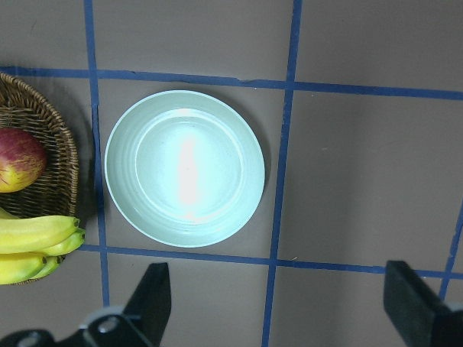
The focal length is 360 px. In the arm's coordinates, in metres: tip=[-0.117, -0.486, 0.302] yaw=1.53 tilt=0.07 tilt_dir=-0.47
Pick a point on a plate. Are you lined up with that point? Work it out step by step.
Plate: pixel (185, 168)
Spot straight below the gripper: (271, 150)
Gap right in the image ≈ -0.108 m
Gap up in the image ≈ -0.020 m
Image right, in the arm's axes = (cos(yaw), sin(yaw)) = (cos(1.53), sin(1.53)) = (0.041, 0.999)
Image up, in the arm's axes = (-sin(yaw), cos(yaw)) = (-0.999, 0.041)
Move = gap right × image right + gap up × image up = -0.108 × (0.041, 0.999) + (-0.020) × (-0.999, 0.041) = (0.016, -0.109) m
Target = tip + move = (-0.117, -0.486) + (0.016, -0.109) = (-0.101, -0.595) m
Distance to move = √(0.016² + (-0.109)²) = 0.110 m
Lined up (within 0.02 m)? 0.110 ≥ 0.02, so no
